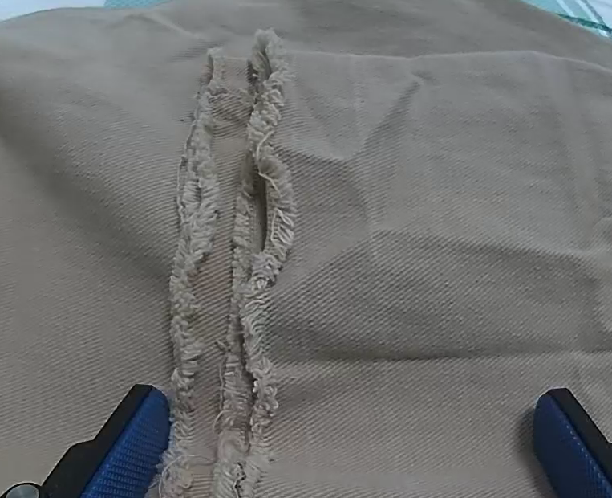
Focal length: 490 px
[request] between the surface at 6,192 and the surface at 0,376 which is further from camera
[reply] My answer is the surface at 6,192.
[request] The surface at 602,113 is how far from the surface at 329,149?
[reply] It comes to 102 mm.
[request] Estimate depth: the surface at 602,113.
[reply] The surface at 602,113 sits about 149 mm away.
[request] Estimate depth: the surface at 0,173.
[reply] 134 mm.
